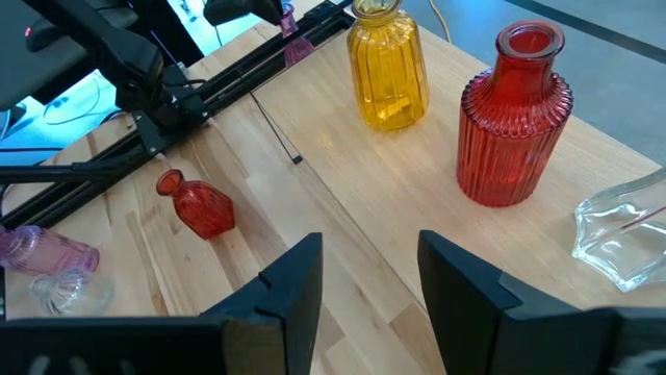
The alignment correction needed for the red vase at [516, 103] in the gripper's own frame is 3.4 in right and 1.3 in up.
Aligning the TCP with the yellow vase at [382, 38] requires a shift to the right.
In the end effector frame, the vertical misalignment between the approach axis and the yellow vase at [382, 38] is 2.8 in up.
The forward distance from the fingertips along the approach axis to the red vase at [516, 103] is 3.6 in.
